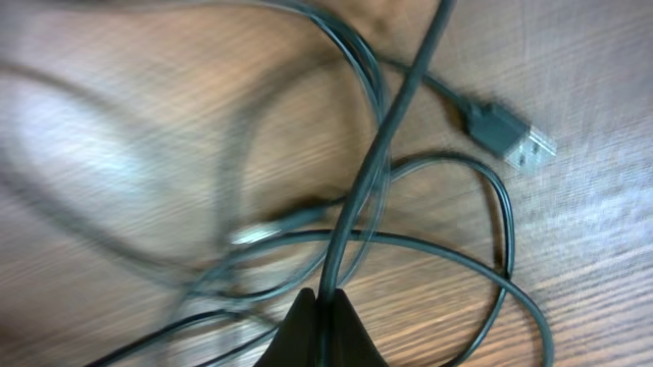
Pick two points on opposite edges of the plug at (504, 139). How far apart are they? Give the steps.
Real span ≈ 1.4 cm
Edges: (495, 153), (519, 118)
Span in pixels = sqrt((519 - 495)^2 + (153 - 118)^2) = 42 px
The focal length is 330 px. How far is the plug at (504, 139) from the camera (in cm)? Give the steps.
Distance = focal length * real span / span in pixels = 330 * 1.4 / 42 = 11.0 cm
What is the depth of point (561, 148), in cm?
11.9
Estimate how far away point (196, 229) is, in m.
0.128
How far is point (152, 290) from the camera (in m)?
0.137
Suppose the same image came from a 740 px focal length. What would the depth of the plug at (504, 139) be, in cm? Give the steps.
Distance = focal length * real span / span in pixels = 740 * 1.4 / 42 = 24.7 cm
